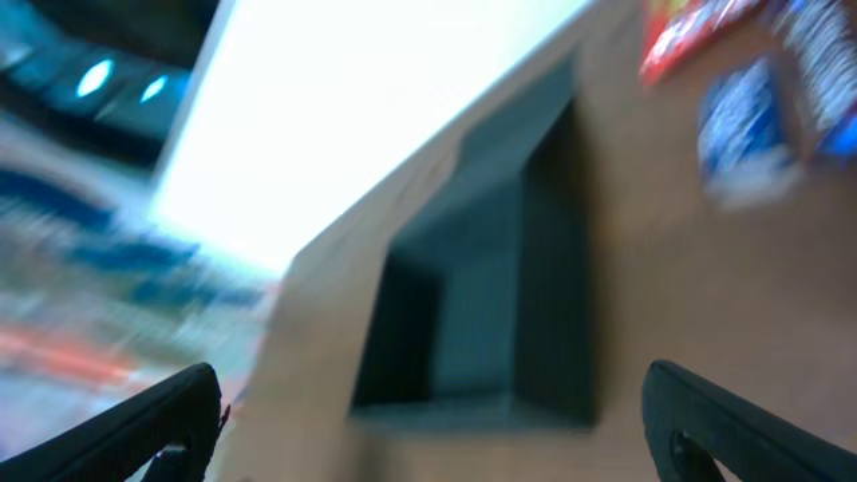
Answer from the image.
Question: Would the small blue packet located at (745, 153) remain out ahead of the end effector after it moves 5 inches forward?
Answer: Yes

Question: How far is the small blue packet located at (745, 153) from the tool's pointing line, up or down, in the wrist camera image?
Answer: Up: 0.4 inches

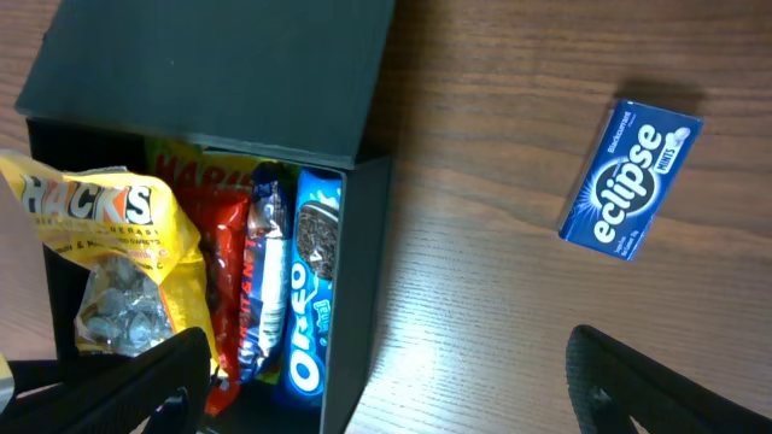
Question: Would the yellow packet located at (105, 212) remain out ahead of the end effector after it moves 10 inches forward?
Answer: No

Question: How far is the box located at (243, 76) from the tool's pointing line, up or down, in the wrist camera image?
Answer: Up: 2.1 inches

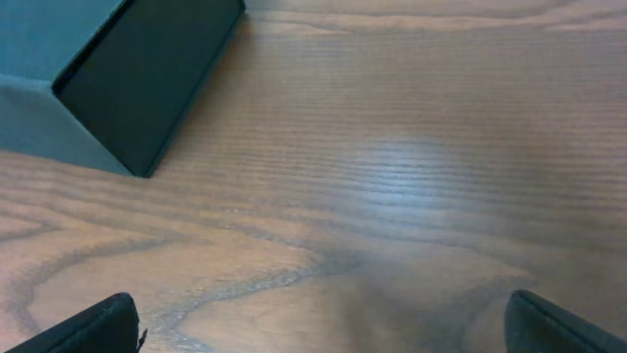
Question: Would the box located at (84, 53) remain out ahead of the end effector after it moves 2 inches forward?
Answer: Yes

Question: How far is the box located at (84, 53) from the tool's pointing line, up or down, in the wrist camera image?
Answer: Up: 2.1 inches

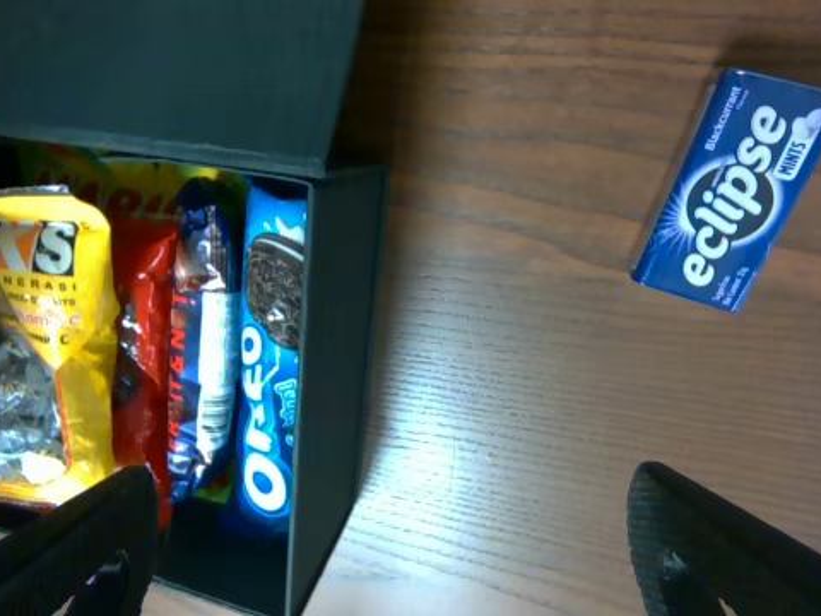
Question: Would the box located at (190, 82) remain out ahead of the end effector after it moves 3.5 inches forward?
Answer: Yes

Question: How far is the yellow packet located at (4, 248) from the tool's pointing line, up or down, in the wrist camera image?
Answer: Up: 0.3 inches

